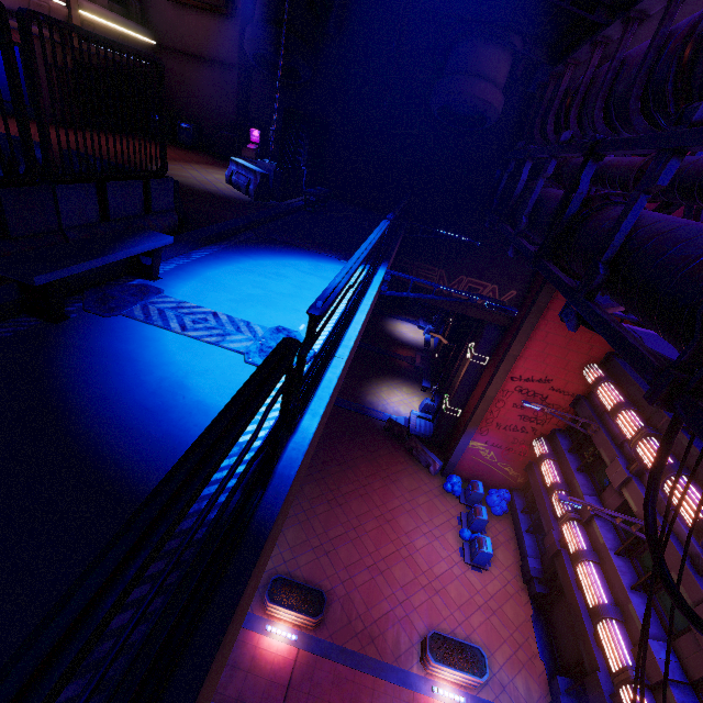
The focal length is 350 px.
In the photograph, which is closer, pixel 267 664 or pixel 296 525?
pixel 267 664

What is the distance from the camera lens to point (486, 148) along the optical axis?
15.0 meters

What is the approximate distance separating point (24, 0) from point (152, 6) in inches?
265

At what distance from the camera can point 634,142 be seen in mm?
5121

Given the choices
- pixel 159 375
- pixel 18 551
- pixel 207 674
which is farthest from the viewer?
pixel 159 375

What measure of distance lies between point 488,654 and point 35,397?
685 inches

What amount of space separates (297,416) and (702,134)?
5272 mm

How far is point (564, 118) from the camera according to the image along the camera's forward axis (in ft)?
30.3

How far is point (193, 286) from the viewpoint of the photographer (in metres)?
5.64

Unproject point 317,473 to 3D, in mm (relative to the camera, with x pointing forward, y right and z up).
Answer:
(18828, -1795, -6560)

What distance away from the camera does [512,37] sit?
11.5 meters

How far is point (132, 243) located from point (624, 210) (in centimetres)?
675

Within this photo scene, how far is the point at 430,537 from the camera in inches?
677

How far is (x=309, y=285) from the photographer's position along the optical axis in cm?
681

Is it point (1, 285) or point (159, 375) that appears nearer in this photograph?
point (159, 375)

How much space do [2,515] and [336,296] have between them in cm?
275

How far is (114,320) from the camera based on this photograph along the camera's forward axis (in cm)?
436

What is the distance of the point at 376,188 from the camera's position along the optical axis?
643 inches

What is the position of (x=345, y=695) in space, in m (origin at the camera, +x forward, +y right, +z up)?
(11.62, -0.20, -11.38)

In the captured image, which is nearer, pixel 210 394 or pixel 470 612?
pixel 210 394

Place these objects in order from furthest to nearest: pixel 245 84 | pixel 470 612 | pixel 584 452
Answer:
pixel 245 84 > pixel 584 452 > pixel 470 612

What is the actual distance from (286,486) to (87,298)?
3853 millimetres

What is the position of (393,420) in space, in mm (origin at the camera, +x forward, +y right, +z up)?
(22672, 2728, -4428)
